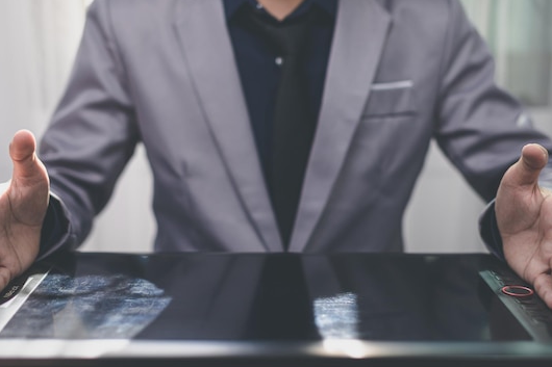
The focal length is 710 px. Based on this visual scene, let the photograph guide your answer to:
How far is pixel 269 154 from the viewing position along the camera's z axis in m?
1.12

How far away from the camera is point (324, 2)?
3.72ft

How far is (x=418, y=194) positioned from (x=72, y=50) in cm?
99

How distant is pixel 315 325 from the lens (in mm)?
522

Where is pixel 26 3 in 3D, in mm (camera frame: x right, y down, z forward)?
(-630, -455, 1801)

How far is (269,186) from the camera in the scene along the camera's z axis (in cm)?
111

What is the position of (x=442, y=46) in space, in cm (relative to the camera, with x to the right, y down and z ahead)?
(27, -22, 115)

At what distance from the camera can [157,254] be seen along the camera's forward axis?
74cm

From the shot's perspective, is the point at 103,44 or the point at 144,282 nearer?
the point at 144,282

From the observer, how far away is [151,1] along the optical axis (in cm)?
114

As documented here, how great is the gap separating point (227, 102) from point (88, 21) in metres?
0.28

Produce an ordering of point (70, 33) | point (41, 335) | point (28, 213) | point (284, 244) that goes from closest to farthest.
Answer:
point (41, 335), point (28, 213), point (284, 244), point (70, 33)

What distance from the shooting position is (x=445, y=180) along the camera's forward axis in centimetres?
195

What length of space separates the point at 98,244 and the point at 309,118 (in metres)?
1.00

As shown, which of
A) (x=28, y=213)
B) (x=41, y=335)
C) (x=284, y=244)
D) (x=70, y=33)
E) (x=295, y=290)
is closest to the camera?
(x=41, y=335)

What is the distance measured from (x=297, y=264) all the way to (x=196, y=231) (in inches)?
17.0

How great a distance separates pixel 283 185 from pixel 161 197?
0.20m

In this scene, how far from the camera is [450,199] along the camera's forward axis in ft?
6.42

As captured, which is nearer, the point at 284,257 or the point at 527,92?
the point at 284,257

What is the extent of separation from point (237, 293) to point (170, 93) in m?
0.57

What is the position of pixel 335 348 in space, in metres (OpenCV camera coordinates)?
(0.04, 0.11, 0.49)

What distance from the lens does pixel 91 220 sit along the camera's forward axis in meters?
1.01

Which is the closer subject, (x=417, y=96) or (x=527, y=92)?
(x=417, y=96)
